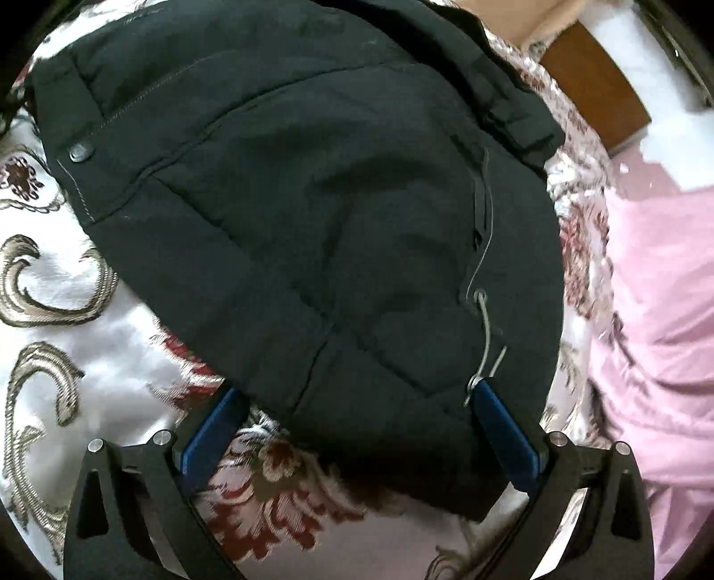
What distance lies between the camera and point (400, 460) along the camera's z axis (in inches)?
3.89

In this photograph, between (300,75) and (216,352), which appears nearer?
(216,352)

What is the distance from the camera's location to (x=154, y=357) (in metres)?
0.091

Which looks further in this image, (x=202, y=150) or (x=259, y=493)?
(x=202, y=150)

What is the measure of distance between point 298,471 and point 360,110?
18.9 centimetres

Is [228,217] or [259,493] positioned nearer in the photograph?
[259,493]

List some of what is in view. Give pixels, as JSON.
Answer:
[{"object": "drawcord", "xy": [487, 329]}, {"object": "pink quilt", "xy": [661, 312]}]

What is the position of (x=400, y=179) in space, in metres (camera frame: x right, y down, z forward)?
(0.022, -0.067, 0.137)

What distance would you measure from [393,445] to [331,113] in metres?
0.167

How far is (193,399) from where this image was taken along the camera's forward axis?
9.3 cm

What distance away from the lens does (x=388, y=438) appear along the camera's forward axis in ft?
0.321

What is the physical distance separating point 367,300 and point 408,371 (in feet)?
0.115

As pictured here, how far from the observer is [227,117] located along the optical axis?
11.2 cm

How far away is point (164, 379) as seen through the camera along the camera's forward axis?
9.1 cm

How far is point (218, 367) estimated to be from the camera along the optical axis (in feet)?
0.290

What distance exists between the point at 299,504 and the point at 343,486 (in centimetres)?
2.1

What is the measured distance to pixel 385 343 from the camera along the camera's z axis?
115 mm

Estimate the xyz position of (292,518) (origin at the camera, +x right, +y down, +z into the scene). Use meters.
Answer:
(-0.027, 0.088, 0.084)
